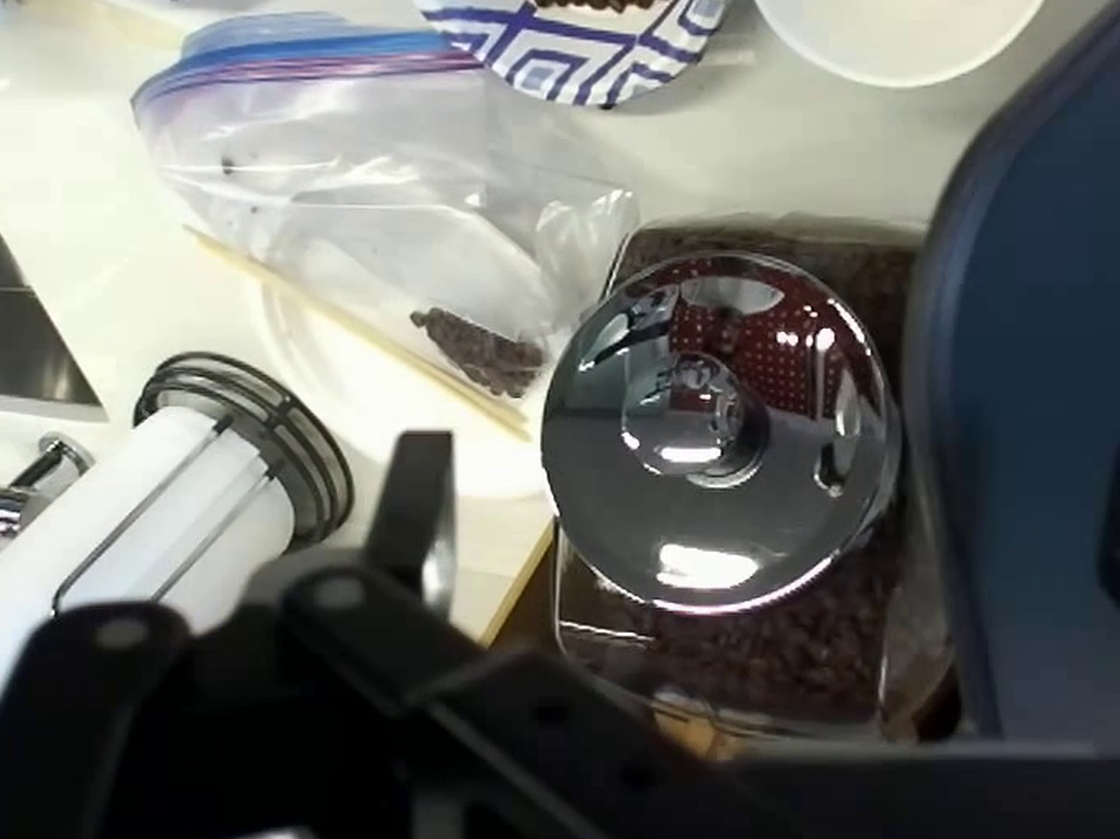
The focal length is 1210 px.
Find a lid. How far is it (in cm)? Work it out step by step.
Pixel: (717, 430)
Edges: (576, 548), (856, 316)
Apparent size = √((856 - 576)² + (548 - 316)²) = 364 px
Actual size ≈ 12.6 cm
Distance = focal length · actual size / apparent size = 1210 · 12.6 / 364 = 41.9 cm
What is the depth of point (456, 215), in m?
0.57
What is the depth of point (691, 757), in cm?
8.8
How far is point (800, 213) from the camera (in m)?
0.50
